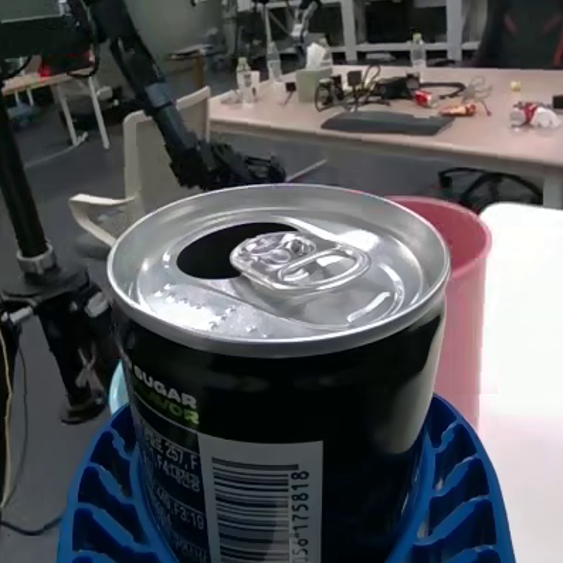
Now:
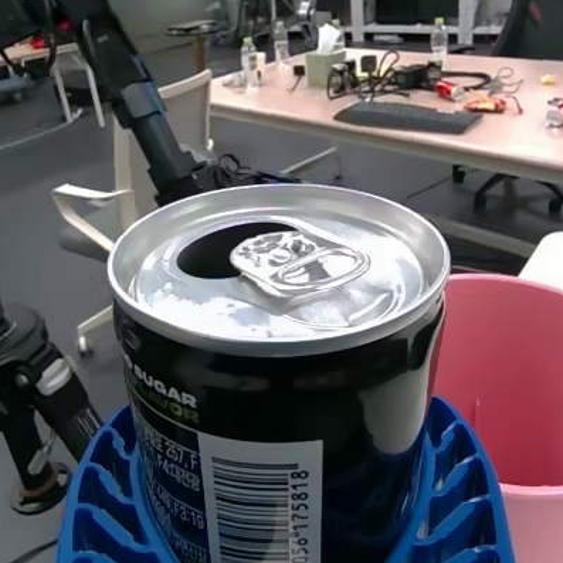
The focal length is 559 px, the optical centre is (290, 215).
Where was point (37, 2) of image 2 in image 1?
[86, 28]
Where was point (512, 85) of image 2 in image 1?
[483, 92]
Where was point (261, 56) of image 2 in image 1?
[255, 74]
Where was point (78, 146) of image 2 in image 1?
[85, 167]
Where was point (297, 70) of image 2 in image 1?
[288, 86]
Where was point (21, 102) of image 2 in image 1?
[27, 129]
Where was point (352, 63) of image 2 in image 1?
[338, 77]
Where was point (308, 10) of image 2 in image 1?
[301, 32]
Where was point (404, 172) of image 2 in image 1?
[395, 180]
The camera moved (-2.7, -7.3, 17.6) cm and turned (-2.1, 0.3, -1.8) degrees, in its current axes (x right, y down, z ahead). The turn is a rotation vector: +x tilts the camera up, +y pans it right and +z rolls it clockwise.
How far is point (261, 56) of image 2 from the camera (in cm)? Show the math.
Same point in image 1: (255, 74)
Lens distortion: small
Corrected for the turn = (255, 74) rotated by (2.1, -0.3, 1.8) degrees = (257, 51)
Shift in y = 51 - 56 = -5 px, too small to triangulate
Depth: about 248.8 cm
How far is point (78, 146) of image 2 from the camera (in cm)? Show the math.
Same point in image 1: (85, 167)
Lens distortion: small
Corrected for the turn = (85, 167) rotated by (2.1, -0.3, 1.8) degrees = (83, 140)
Shift in y = 140 - 146 = -6 px, too small to triangulate
Depth: about 440.6 cm
